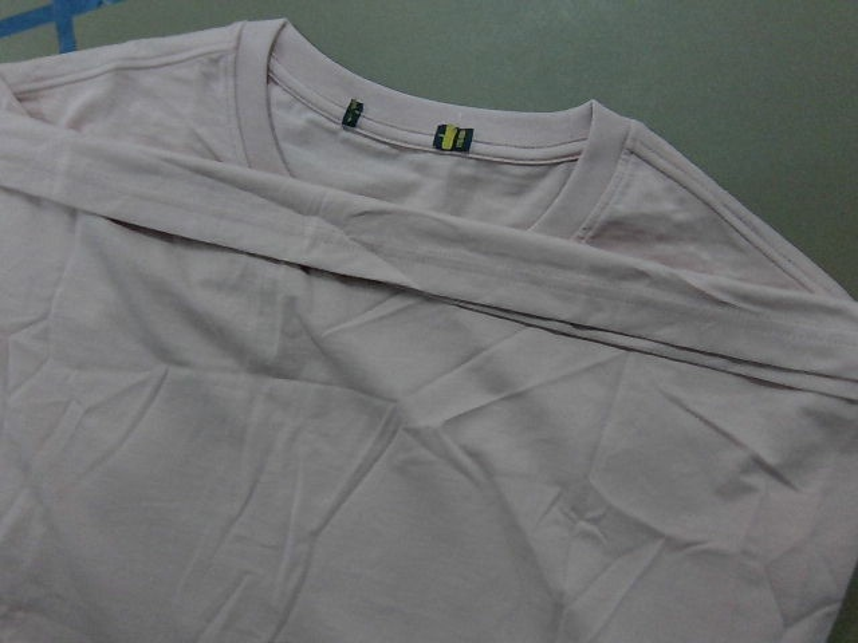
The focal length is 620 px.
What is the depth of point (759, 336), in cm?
26.3
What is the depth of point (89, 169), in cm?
31.3
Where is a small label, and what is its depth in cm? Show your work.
Position in the image: (451, 137)
Edge pixels: (435, 134), (470, 142)
Size in pixels = √((470 − 435)² + (142 − 134)²) = 36 px
Real size ≈ 1.7 cm
Depth = focal length × real size ÷ size in pixels = 620 × 1.7 ÷ 36 = 29.3 cm
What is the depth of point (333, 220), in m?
0.291
